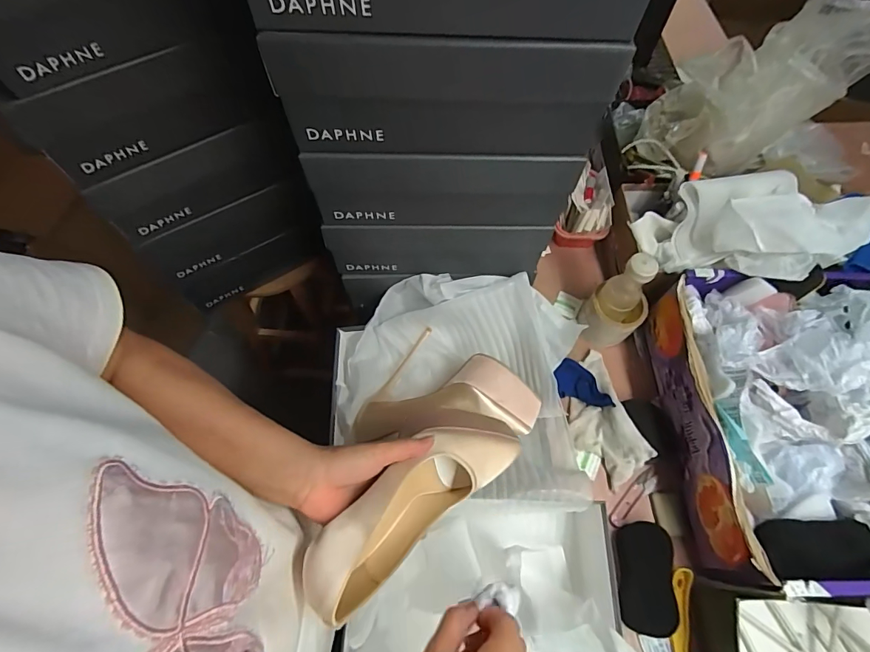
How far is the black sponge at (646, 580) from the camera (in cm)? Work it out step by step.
Edges: (641, 521), (651, 637)
Real size ≈ 15.2 cm
Size in pixels = √((651 − 641)² + (637 − 521)²) = 116 px
Focal length ≈ 420 px
Depth = focal length × real size ÷ size in pixels = 420 × 15.2 ÷ 116 = 55.0 cm
